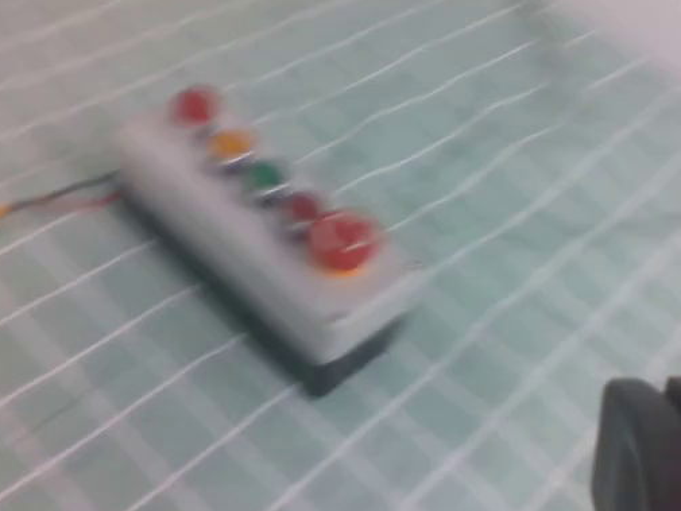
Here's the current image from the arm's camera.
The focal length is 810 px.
<question>is the camera less than 89 cm away from the point at (531, 434)
Answer yes or no.</question>
<answer>Yes.</answer>
<question>What distance separates the point at (652, 421) from the camera? A rough figure will do. Answer in a sentence.</question>
<answer>Its depth is about 9 cm.</answer>
<question>How far is the point at (573, 38) from where the picture was taken? A rough figure will do. Tell me briefly.</question>
<answer>Maybe 78 cm.</answer>
<question>which is nearer, the point at (45, 19) or the point at (374, 356)
Answer in a sentence.</question>
<answer>It looks like the point at (374, 356) is nearer.</answer>
